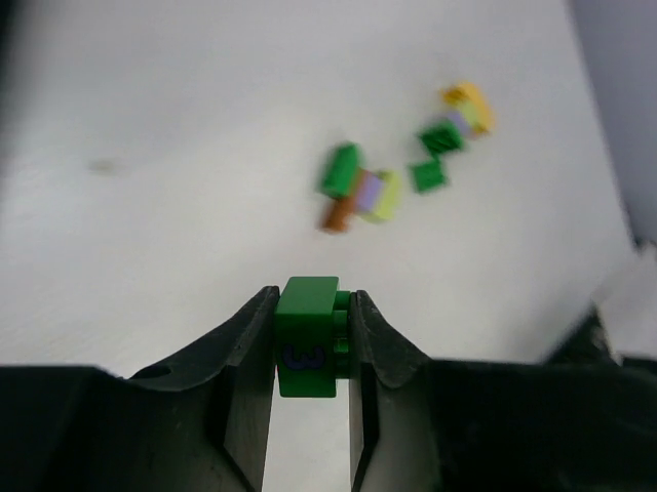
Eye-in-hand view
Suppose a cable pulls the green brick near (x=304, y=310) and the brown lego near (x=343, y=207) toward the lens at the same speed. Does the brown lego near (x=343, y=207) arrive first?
No.
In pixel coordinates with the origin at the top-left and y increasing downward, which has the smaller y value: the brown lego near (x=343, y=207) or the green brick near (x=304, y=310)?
The brown lego.
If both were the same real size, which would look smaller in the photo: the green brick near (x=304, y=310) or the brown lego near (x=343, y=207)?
The brown lego.
